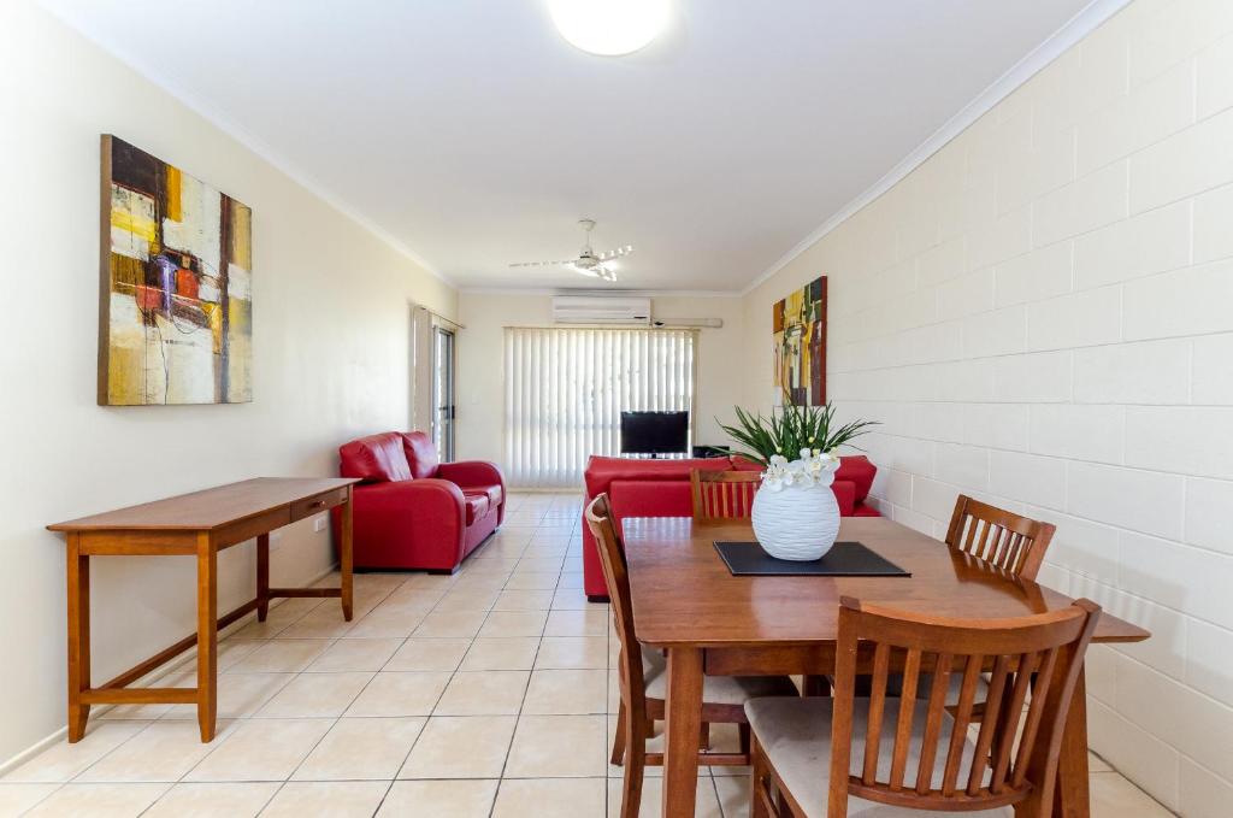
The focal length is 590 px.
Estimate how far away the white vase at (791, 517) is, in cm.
167.9
